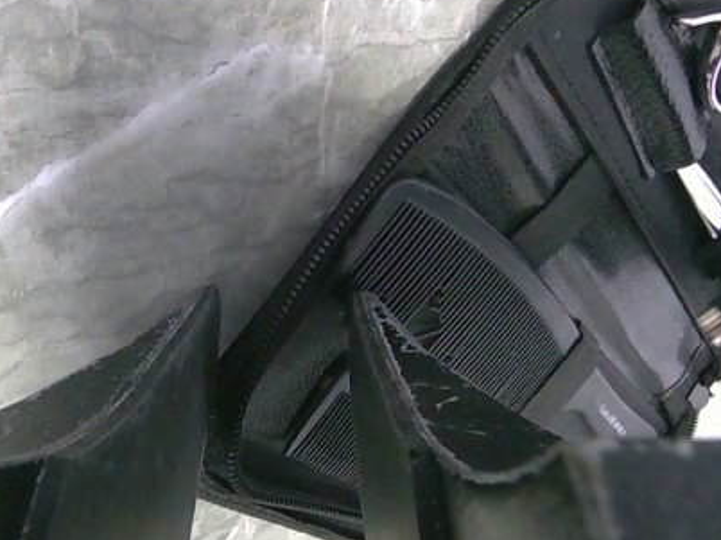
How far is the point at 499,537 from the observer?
0.049m

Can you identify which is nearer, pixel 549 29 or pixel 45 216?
pixel 45 216

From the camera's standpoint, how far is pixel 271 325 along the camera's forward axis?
0.505ft

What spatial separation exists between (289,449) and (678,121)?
5.00 inches

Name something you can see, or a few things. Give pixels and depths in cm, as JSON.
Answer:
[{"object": "toothed zip", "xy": [526, 4], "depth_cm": 14.7}]

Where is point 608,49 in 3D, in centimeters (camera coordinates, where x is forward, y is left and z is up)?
(16.1, -5.7, 5.1)

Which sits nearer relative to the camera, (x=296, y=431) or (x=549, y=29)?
(x=549, y=29)

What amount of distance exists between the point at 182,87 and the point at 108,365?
0.171ft

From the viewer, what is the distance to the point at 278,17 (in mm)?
124

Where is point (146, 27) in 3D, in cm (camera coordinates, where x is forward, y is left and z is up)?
(11.3, 3.6, 4.1)

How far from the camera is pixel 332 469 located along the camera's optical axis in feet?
0.612

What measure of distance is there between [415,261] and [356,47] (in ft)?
0.170

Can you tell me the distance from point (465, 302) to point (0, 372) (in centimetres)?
10.8

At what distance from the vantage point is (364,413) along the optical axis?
0.113m

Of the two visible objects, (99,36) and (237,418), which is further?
(237,418)

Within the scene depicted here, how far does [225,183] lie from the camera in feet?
0.451

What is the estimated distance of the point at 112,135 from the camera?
120 millimetres

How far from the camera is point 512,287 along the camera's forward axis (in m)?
0.187
